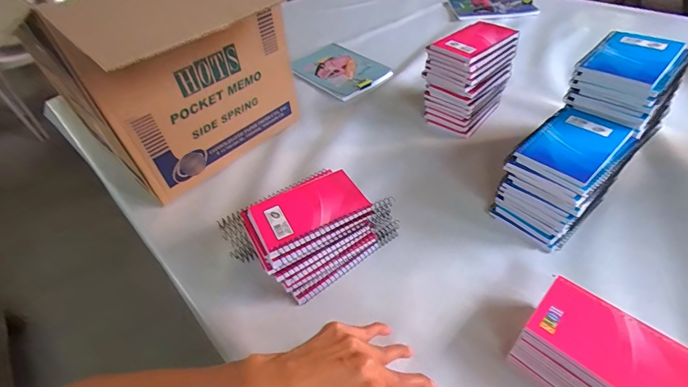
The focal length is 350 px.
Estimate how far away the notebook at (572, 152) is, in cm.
42.5
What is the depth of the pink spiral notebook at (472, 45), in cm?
58.1
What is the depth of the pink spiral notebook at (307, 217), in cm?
41.4
